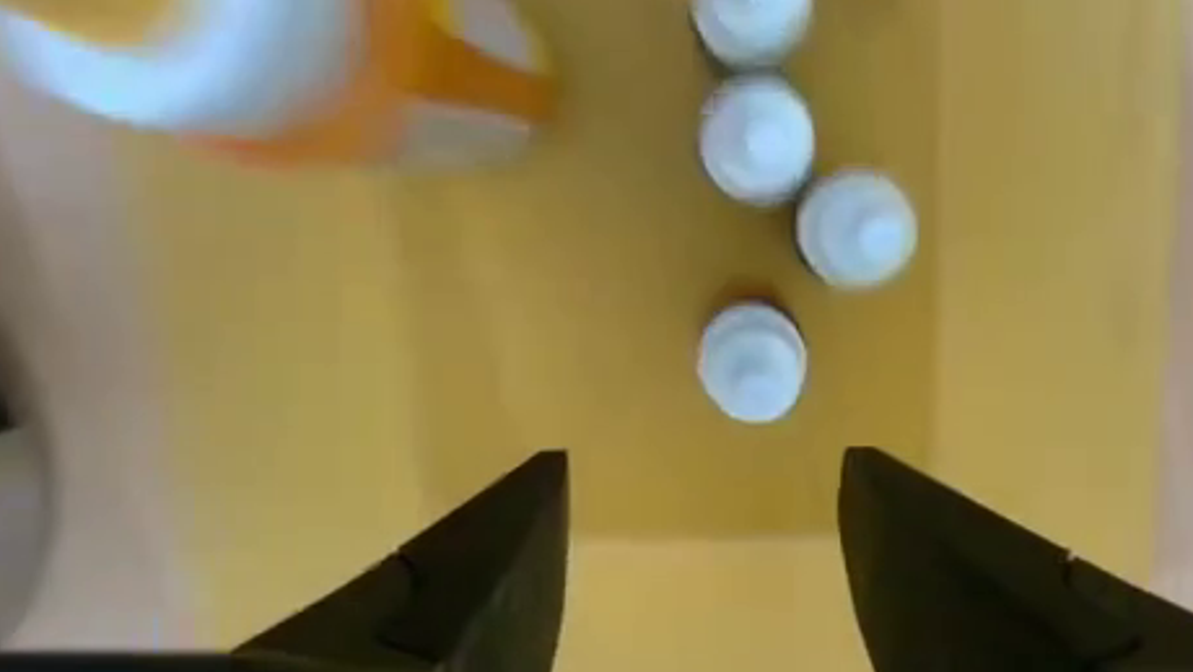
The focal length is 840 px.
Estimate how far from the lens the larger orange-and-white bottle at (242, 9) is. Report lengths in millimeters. 71
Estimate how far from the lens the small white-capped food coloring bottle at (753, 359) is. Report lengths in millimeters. 152
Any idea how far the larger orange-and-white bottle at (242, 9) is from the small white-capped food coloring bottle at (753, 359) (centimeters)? 10.3
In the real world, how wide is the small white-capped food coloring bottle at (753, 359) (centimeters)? 1.9
